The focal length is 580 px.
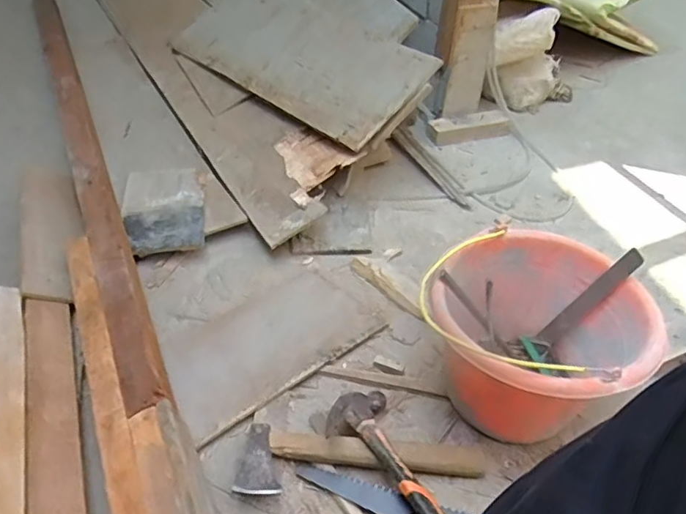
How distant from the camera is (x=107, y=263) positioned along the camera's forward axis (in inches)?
34.74

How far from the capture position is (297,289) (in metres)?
0.998

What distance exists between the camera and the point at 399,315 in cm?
95.5

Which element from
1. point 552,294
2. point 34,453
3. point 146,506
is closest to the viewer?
point 146,506

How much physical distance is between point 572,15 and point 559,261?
1032 mm

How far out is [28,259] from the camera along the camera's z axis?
0.919 metres

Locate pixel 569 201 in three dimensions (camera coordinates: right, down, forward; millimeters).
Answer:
(480, -117, 1216)

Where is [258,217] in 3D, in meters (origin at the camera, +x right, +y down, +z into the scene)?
(-0.154, -0.072, 1.074)

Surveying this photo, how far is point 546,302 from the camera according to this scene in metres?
0.849

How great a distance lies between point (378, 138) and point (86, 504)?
2.485ft

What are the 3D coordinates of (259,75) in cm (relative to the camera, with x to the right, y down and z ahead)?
(-18.6, -40.5, 130.9)

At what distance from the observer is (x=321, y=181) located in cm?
110.8

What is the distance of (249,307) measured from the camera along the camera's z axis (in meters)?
0.967

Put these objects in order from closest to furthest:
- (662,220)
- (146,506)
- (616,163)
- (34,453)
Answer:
(146,506)
(34,453)
(662,220)
(616,163)

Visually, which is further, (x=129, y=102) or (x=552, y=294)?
(x=129, y=102)

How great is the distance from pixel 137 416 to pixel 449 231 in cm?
68.0

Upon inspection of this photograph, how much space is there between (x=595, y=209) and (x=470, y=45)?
0.460 meters

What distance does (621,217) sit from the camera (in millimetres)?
1182

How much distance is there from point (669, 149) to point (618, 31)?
490mm

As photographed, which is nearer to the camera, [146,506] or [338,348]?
[146,506]

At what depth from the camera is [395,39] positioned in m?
1.170

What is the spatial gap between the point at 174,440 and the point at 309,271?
0.440 meters

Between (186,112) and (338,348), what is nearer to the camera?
(338,348)
